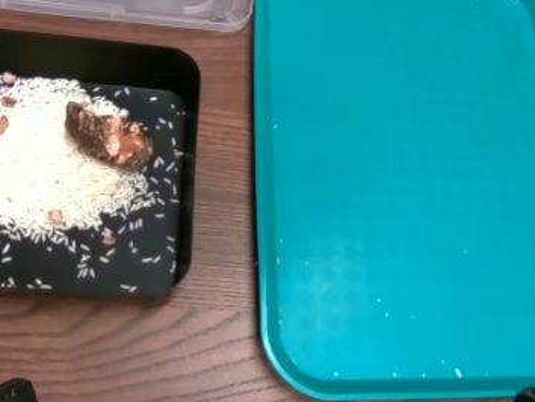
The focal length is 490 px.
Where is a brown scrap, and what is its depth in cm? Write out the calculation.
Position in the image: (112, 139)
Edge pixels: (66, 124), (152, 152)
Apparent span = sqrt((152 - 66)**2 + (152 - 124)**2) = 90 px
Physical span ~ 6.0 cm
Depth = focal length * physical span / apparent span = 490 * 6.0 / 90 = 32.7 cm
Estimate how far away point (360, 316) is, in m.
0.356
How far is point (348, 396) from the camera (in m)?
0.322
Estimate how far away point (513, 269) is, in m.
0.393
